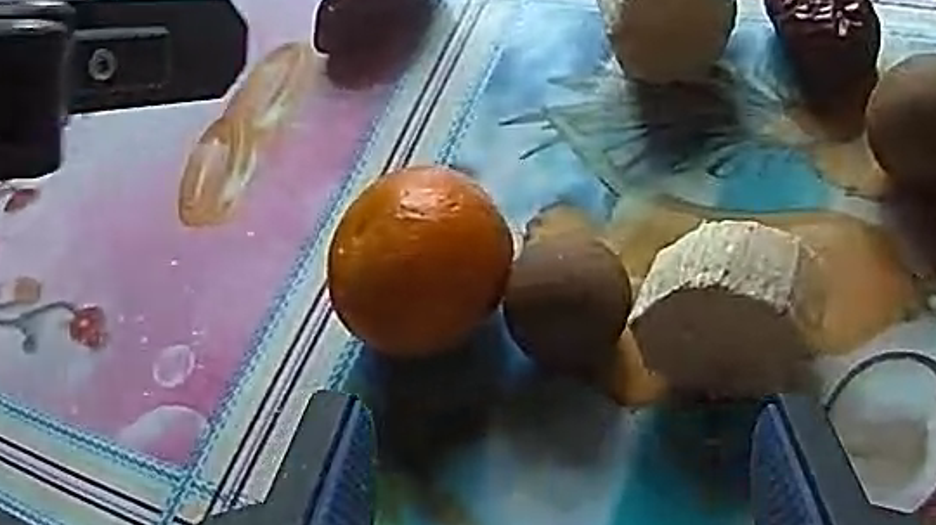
In the real scene, the brown fruit located at (x=929, y=116) and the orange located at (x=418, y=257) are separated by 9 cm, point to point.
The orange is approximately 3 cm in width.
